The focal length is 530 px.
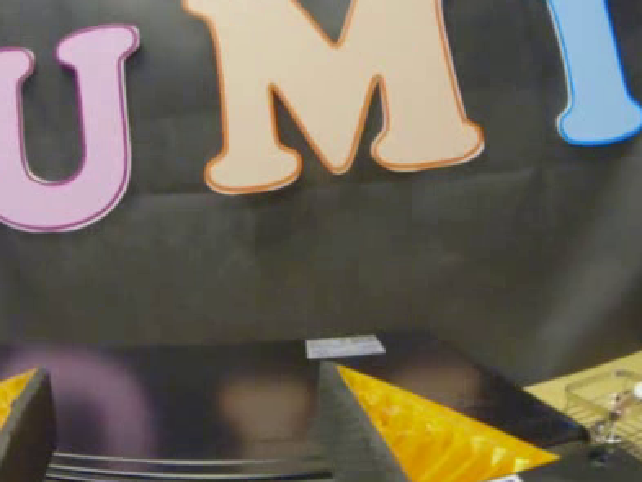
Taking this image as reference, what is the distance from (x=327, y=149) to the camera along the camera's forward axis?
638mm

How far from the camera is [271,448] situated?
0.209 m

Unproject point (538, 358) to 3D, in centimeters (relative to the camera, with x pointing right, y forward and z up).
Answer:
(30.7, 68.5, -19.1)

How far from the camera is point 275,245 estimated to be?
64.9 centimetres

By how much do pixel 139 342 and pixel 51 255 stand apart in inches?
6.97

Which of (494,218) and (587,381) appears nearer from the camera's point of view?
(587,381)

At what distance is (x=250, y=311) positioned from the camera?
656 millimetres

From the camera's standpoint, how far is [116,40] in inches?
24.33

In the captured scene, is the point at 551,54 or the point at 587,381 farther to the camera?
the point at 551,54

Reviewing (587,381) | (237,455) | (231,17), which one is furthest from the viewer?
(231,17)

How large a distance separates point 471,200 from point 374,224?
129mm

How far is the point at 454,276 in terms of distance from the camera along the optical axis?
2.185ft

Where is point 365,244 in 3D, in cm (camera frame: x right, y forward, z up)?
(5.4, 65.5, -0.5)

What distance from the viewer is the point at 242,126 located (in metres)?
0.630

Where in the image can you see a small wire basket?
(623, 409)

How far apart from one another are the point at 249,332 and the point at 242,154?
0.253 m

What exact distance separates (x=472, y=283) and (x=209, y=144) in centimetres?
38.8

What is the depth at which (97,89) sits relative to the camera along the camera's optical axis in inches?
24.54
